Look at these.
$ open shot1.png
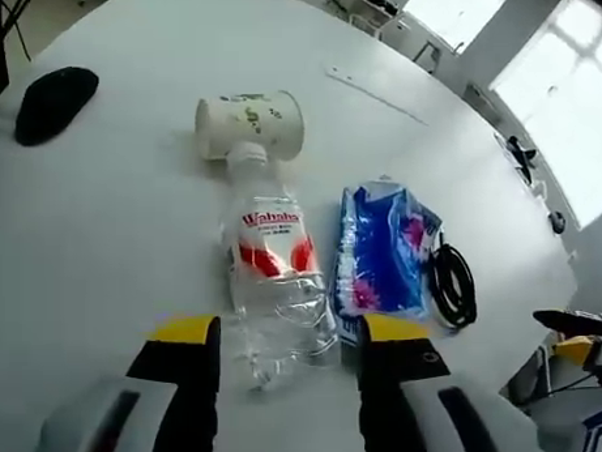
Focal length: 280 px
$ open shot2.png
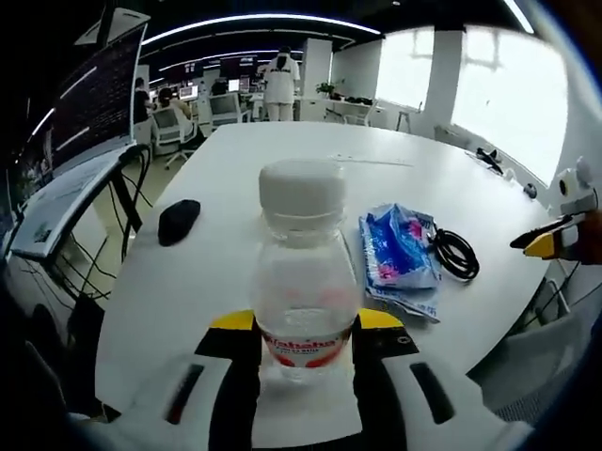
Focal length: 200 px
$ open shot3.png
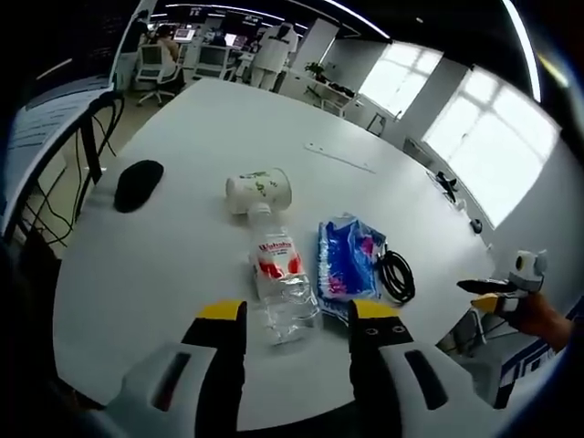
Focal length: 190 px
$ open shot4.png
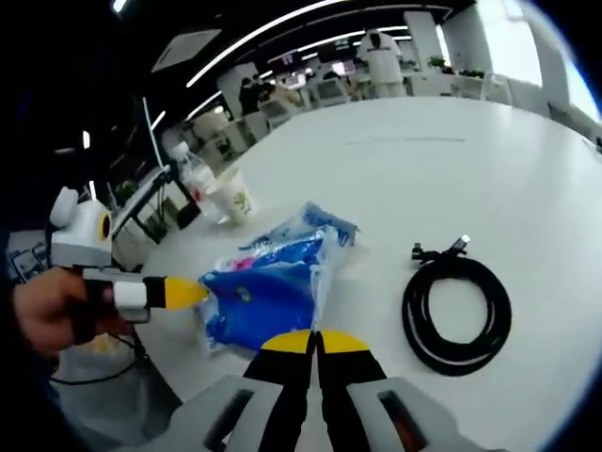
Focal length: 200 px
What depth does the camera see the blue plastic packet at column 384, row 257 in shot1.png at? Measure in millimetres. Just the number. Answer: 233
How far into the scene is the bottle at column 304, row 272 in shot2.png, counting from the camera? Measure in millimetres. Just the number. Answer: 65
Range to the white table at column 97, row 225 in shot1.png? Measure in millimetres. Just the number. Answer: 157
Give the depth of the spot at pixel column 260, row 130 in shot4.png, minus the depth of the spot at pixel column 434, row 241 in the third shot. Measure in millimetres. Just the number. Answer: 2464
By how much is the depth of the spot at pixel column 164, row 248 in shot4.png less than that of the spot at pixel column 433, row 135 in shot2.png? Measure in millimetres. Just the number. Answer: 1040
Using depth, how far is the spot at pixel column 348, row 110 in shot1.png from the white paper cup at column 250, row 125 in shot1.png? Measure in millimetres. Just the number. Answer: 255
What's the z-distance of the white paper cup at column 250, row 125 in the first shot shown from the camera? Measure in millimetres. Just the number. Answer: 204
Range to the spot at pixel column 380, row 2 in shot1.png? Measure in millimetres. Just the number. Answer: 2585
